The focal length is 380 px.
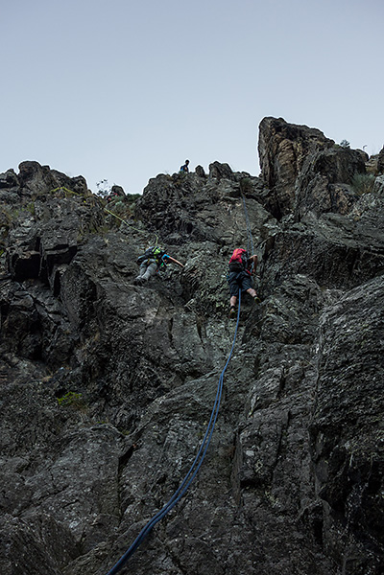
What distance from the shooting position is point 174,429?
6.47m

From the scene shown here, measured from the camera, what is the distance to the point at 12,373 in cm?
1188

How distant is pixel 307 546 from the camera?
3.72 m

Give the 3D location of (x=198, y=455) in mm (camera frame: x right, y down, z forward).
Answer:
(90, 2427, 5457)

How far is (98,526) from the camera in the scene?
535cm

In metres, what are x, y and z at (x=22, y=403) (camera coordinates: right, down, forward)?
(-4.16, 2.86, 9.30)

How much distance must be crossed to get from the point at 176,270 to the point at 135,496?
28.9 ft

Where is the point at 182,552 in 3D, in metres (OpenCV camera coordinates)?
(-0.09, 2.74, 3.91)

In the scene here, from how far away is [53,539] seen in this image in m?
4.67

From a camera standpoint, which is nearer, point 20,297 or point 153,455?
point 153,455

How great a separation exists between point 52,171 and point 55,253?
14.9 m

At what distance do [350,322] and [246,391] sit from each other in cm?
283

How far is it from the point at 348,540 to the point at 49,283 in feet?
45.4

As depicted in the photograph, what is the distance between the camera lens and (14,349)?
12.9 metres

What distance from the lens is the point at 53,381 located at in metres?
11.3

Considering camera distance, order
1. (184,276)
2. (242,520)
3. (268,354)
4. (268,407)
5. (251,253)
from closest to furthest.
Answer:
(242,520) → (268,407) → (268,354) → (184,276) → (251,253)

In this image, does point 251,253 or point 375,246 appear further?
point 251,253

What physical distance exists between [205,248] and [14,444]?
9235 millimetres

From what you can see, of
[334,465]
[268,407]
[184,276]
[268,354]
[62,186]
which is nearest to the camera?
[334,465]

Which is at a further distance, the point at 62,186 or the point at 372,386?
the point at 62,186

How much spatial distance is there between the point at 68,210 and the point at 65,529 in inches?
622

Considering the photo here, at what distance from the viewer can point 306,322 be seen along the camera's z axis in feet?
27.3

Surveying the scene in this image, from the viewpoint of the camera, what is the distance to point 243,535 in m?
4.05
